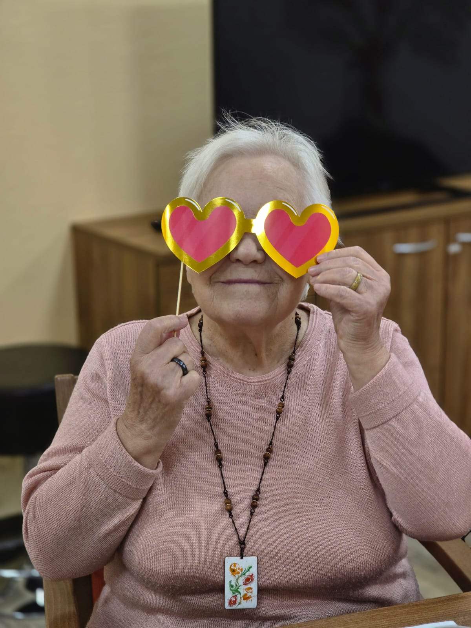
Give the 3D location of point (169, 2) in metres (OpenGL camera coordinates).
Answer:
(-0.24, 1.15, -2.97)

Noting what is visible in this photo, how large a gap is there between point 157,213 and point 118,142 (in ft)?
1.04

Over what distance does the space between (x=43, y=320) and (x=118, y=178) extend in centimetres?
61

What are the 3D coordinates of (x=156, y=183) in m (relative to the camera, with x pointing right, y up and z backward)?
(-0.31, 0.51, -3.15)

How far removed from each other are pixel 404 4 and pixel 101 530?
257 cm

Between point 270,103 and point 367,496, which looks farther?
point 270,103

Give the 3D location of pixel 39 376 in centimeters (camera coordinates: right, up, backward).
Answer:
(-59, -19, -242)

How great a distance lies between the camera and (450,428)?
49.9 inches

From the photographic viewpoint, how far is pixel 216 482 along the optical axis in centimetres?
133

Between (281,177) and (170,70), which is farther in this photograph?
(170,70)

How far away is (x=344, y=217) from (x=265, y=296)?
1.76m

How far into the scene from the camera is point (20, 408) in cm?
234

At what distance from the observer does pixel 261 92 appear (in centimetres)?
284

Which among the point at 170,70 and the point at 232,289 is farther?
the point at 170,70

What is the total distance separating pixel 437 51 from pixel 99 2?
1378 millimetres

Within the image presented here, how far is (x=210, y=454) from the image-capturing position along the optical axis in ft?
4.44

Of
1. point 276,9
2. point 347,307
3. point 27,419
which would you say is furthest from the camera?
point 276,9

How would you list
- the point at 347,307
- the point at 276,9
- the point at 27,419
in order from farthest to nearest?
the point at 276,9 → the point at 27,419 → the point at 347,307

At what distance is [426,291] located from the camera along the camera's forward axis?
10.3 feet

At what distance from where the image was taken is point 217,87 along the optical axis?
2.76 metres

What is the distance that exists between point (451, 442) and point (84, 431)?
589mm

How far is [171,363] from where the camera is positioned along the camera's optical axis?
3.97 feet

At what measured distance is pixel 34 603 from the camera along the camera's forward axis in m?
2.41
